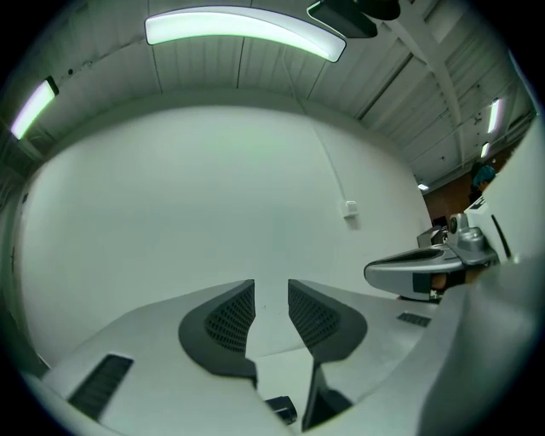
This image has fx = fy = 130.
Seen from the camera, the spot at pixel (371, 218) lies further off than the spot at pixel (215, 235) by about 26.0 centimetres.
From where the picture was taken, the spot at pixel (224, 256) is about 46.5 centimetres away.
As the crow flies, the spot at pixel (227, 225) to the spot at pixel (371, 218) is 87.9 centimetres.
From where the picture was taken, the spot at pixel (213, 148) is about 61.3 centimetres away.
